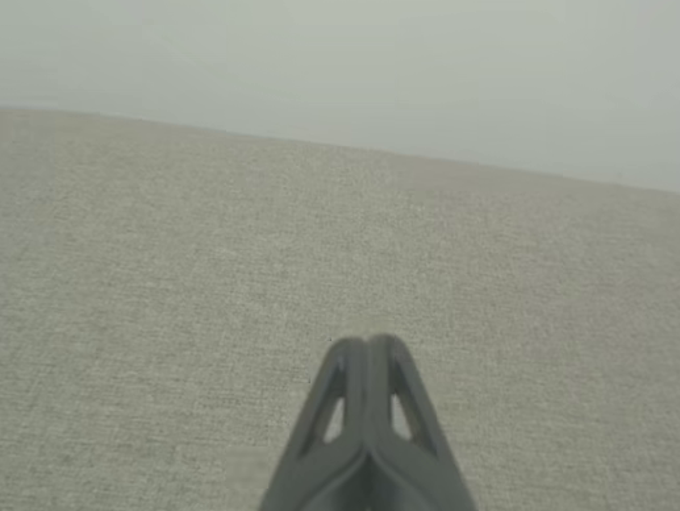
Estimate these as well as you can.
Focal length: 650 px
* **the spot at (318, 220) depth estimate (cm):** 38
* **the spot at (16, 21) distance to camera (cm):** 65
* **the spot at (463, 431) depth estimate (cm):** 24
